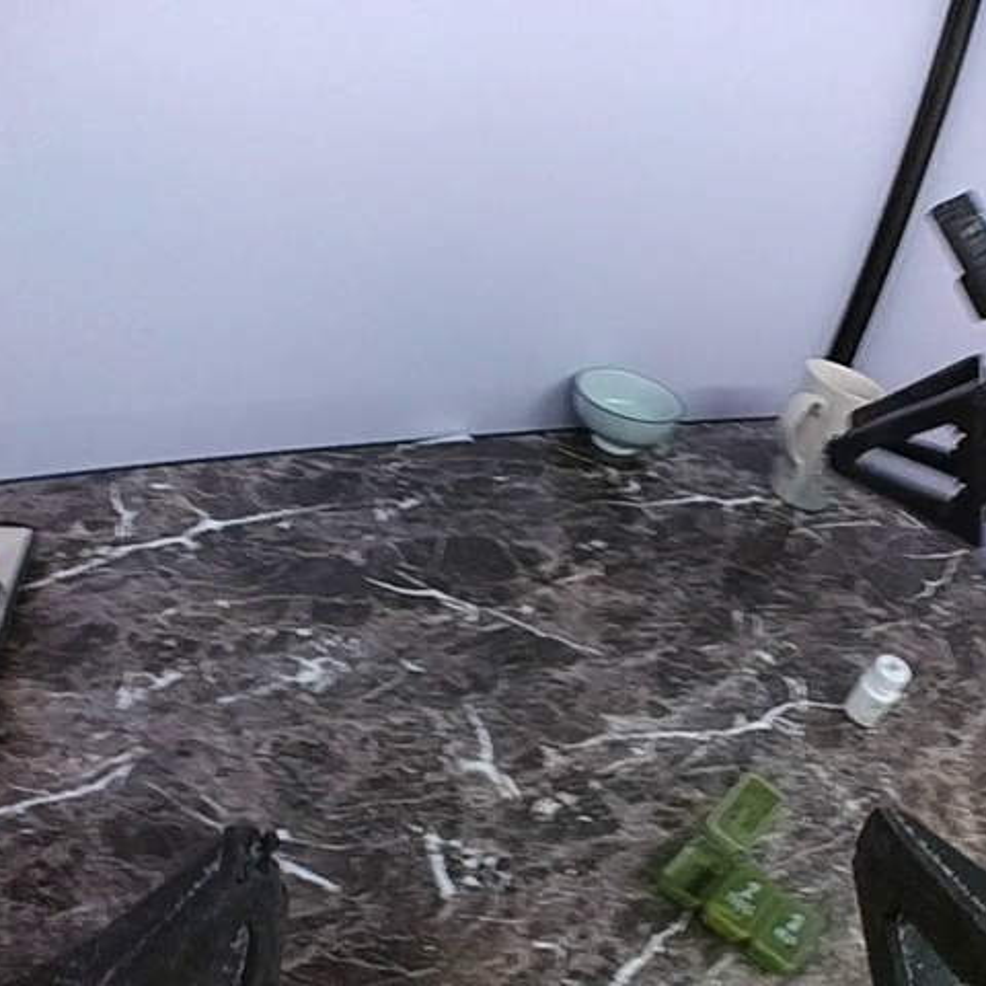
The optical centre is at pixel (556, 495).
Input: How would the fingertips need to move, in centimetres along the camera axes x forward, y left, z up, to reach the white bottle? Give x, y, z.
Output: (35.0, -22.4, -7.6)
